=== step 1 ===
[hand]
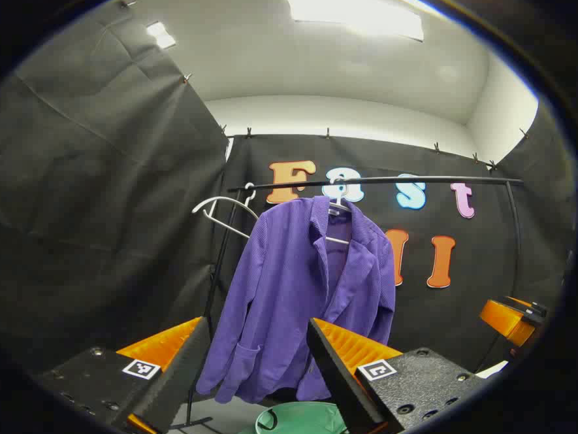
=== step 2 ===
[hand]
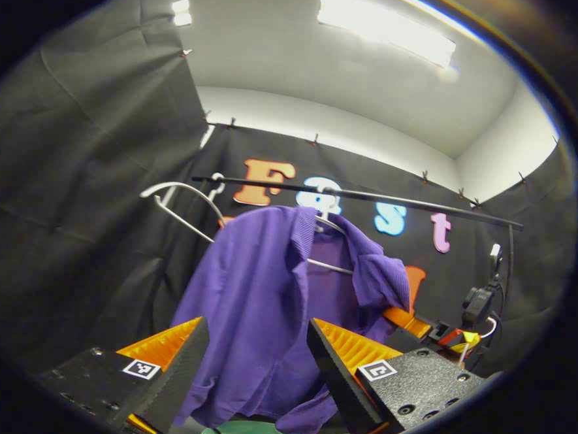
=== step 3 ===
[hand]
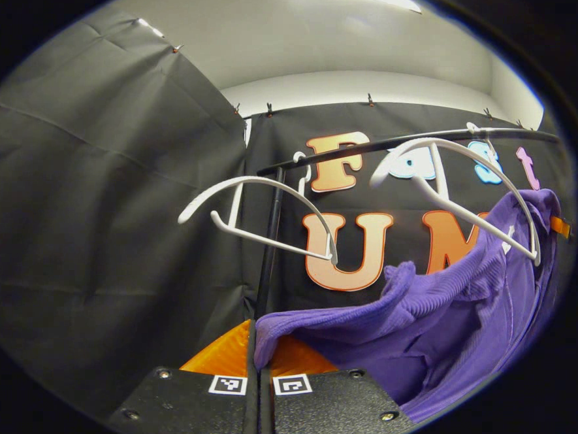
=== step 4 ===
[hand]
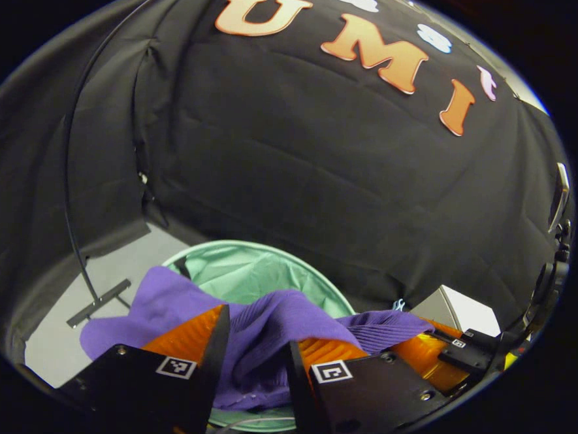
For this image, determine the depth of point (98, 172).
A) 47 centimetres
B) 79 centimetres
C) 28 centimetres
A)
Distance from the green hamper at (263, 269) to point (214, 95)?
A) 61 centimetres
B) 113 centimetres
A)
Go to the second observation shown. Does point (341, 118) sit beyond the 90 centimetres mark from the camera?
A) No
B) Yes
B)
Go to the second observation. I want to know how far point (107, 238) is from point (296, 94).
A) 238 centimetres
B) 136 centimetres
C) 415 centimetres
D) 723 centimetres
A)
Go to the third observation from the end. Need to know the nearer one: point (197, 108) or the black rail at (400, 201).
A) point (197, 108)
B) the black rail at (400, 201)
B)
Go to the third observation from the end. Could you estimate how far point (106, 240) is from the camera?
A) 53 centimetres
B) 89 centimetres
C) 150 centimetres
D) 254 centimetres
A)
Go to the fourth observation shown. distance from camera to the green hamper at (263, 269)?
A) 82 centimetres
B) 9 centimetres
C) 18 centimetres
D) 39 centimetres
D)
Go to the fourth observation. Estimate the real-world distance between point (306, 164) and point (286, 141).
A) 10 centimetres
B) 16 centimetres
A)
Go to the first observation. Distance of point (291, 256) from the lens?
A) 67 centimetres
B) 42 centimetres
B)
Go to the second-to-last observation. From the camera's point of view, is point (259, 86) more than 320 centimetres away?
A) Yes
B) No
B)
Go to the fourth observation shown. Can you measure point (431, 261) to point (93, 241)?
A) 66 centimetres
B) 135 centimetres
B)
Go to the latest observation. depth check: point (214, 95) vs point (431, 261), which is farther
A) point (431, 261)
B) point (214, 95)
A)
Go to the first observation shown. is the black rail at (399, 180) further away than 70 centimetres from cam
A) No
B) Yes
A)
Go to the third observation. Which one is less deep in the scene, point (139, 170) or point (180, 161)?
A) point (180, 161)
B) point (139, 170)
B)
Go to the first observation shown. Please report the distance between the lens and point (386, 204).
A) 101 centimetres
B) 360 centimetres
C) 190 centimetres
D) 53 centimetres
A)
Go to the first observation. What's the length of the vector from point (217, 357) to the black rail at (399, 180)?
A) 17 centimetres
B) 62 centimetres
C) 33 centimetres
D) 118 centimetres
B)
